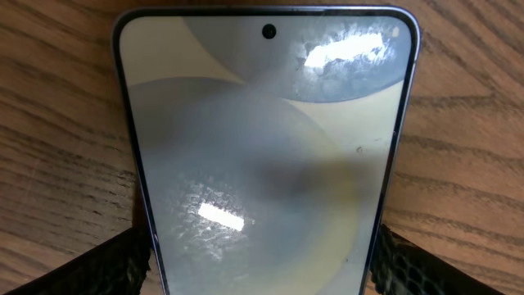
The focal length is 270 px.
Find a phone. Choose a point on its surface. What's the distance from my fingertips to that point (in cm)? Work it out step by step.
Where the fingertips would meet: at (259, 242), depth ≈ 9.5 cm
Phone: at (266, 87), depth ≈ 6.9 cm
Forward = object depth - fingertip depth = 6.9 - 9.5 = -2.6 cm
Right of the fingertips ≈ 0.2 cm
Down from the fingertips ≈ -4.9 cm
Straight-line distance = √(forward² + right² + down²) = √((-2.6)² + 0.2² + (-4.9)²) = 5.6 cm
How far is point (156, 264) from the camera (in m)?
0.102
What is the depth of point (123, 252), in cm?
8.0
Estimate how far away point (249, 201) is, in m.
0.083
